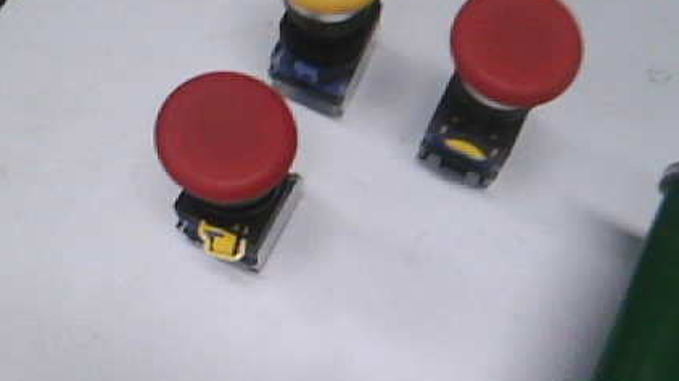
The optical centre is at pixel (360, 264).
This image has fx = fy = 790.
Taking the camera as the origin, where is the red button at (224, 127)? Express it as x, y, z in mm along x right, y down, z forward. (-36, -37, 212)
